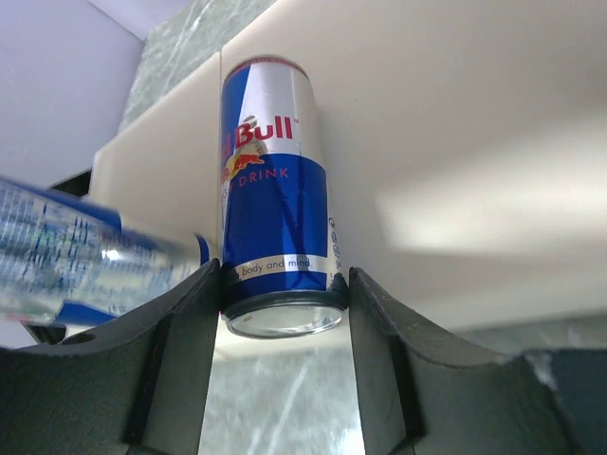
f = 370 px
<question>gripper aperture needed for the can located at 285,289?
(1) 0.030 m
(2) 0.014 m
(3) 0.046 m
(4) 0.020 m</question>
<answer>(3) 0.046 m</answer>
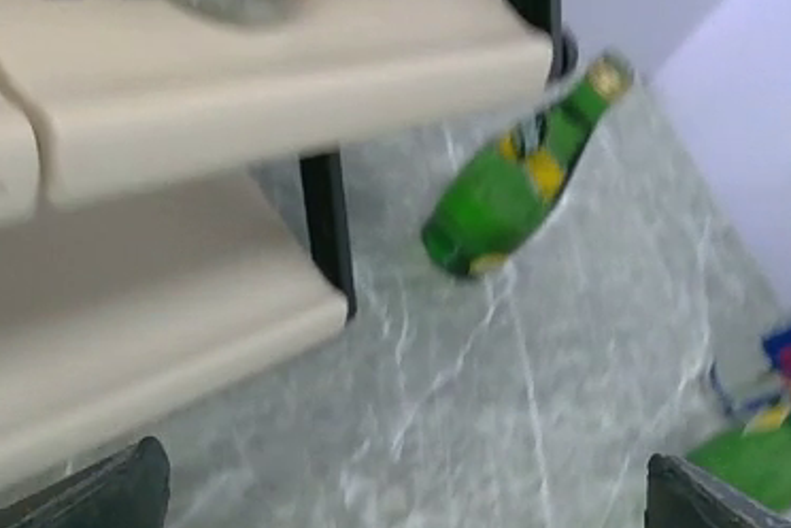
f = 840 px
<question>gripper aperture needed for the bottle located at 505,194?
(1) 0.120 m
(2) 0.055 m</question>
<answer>(2) 0.055 m</answer>
